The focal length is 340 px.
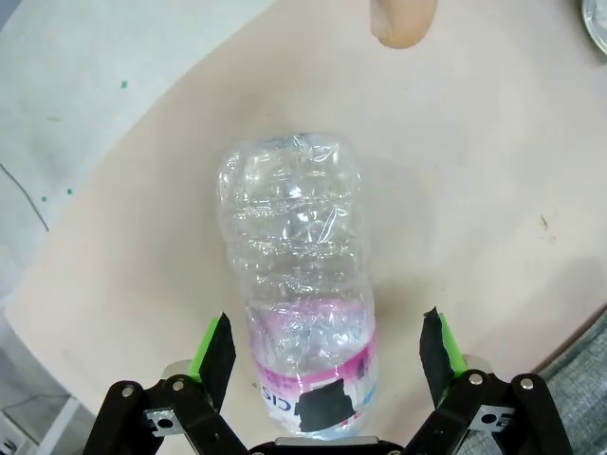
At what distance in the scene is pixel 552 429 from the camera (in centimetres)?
6.4

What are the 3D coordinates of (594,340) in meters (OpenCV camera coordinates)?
(0.207, 0.078, 0.174)

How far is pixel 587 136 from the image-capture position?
0.143m

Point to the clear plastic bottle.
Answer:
[295, 237]

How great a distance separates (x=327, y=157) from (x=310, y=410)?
0.312 ft

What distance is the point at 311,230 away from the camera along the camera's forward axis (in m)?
0.112

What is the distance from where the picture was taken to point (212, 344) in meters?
0.121

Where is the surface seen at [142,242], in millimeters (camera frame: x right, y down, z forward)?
(-81, 5, 157)

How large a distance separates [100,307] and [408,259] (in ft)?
0.557

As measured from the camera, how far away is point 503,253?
163mm

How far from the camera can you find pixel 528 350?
186mm

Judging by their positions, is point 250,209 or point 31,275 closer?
point 250,209

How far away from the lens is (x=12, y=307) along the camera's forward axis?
6.66 inches

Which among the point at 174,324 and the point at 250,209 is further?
the point at 174,324

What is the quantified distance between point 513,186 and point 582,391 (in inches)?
5.87

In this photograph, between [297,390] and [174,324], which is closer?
[297,390]

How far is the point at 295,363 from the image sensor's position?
119mm

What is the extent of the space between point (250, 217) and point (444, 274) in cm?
10.8
